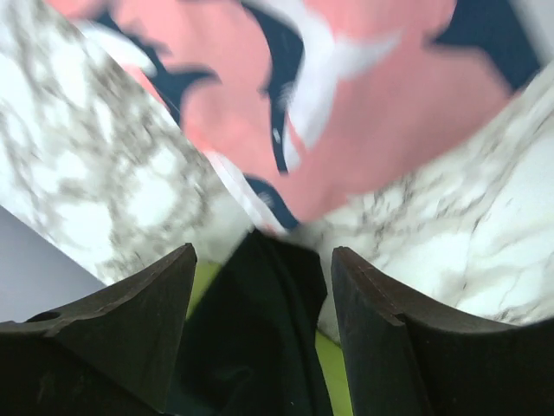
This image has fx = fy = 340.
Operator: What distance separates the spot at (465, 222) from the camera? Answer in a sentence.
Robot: Along the camera's viewing axis, the spot at (465, 222) is 21.1 cm out.
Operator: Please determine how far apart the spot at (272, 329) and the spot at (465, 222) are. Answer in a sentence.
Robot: A string stretched from the spot at (272, 329) to the spot at (465, 222) would measure 14.2 cm.
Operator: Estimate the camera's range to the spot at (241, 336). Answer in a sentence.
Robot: The spot at (241, 336) appears at a camera distance of 22.1 cm.
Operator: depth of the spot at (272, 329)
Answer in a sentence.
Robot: From the viewpoint of this photo, the spot at (272, 329) is 22.7 cm away.
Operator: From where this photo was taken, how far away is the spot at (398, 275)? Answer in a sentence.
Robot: The estimated depth of the spot at (398, 275) from the camera is 25.2 cm.
